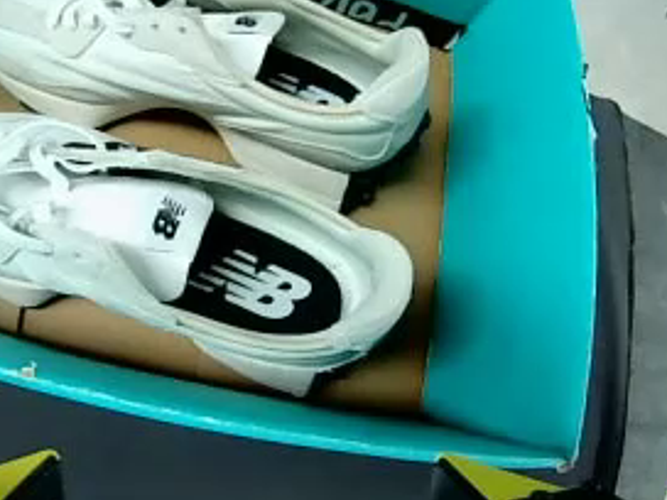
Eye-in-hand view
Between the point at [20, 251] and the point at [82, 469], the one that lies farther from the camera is the point at [82, 469].
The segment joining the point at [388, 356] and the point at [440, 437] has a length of 4.7 inches.
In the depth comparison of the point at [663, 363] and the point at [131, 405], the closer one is the point at [131, 405].
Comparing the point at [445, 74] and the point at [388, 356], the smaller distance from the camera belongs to the point at [388, 356].
